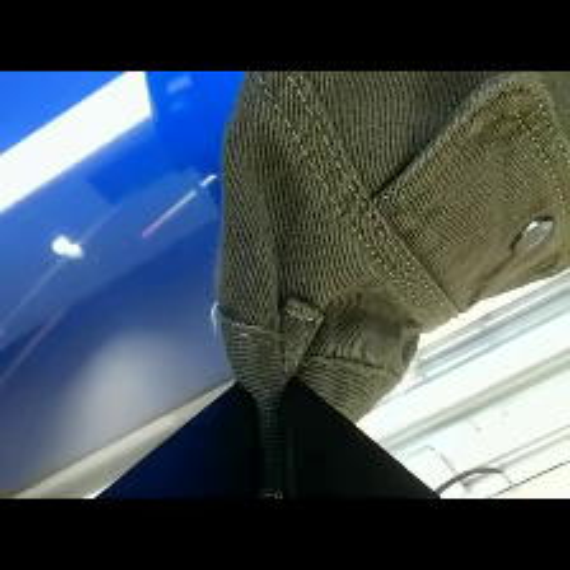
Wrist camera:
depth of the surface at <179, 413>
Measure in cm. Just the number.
37.3
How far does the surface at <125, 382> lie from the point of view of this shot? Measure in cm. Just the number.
34.2
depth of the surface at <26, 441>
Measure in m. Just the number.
0.367
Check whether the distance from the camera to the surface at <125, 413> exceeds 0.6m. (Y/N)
N
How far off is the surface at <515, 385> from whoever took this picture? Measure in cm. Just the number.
44.3
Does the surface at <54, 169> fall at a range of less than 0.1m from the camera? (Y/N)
N
